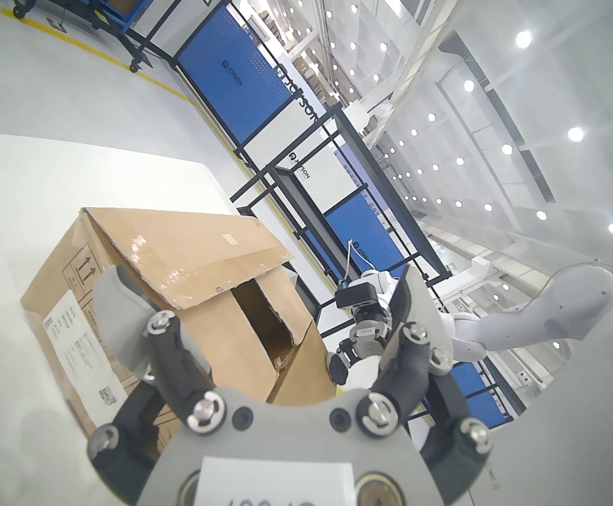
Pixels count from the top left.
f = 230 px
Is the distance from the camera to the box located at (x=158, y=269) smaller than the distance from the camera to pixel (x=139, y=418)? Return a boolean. False
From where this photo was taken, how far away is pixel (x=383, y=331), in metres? 0.400 m
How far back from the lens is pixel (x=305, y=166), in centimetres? 290.2 cm
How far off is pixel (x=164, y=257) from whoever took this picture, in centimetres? 19.8 cm
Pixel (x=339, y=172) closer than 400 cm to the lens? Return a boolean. True
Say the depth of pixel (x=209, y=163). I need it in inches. 90.4 in
